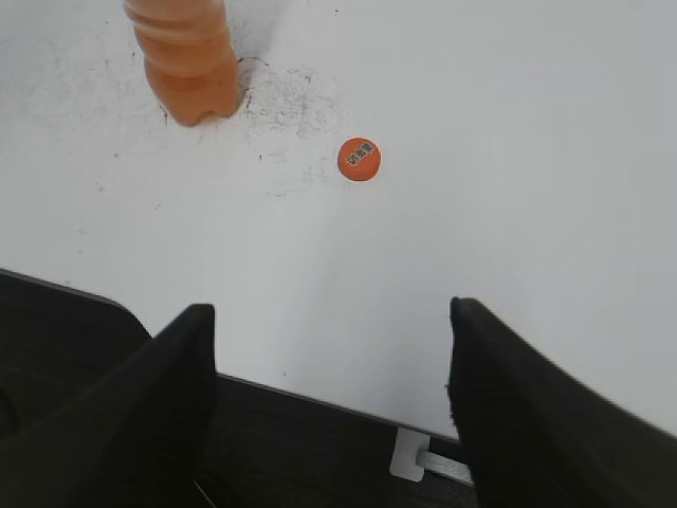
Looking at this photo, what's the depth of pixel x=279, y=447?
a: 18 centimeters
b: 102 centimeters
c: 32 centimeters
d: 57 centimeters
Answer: b
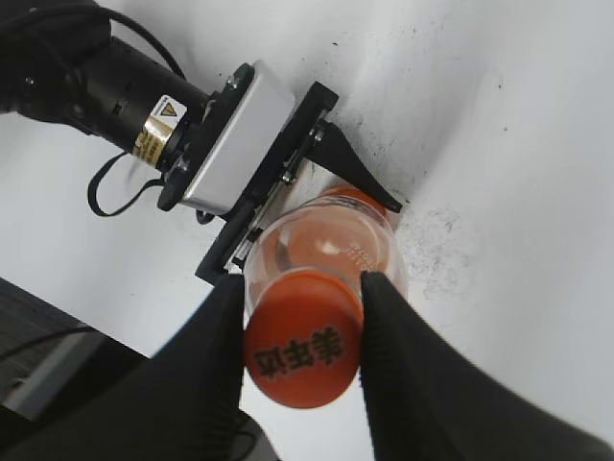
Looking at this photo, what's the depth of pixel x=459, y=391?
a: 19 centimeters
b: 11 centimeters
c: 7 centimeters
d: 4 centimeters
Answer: c
